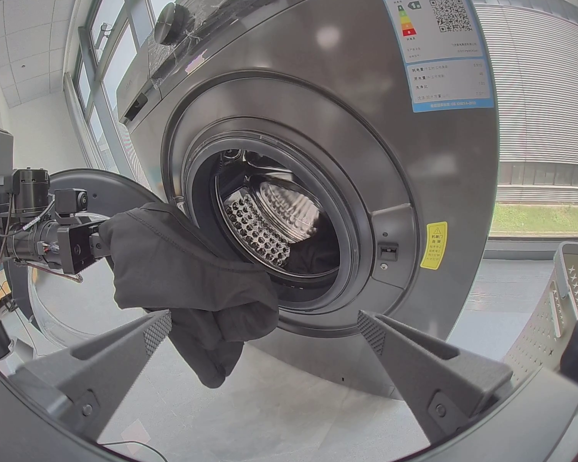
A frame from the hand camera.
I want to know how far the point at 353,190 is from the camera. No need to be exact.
About 196 mm.
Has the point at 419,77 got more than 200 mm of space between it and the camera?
No.
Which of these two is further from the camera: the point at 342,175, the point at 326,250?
The point at 326,250.
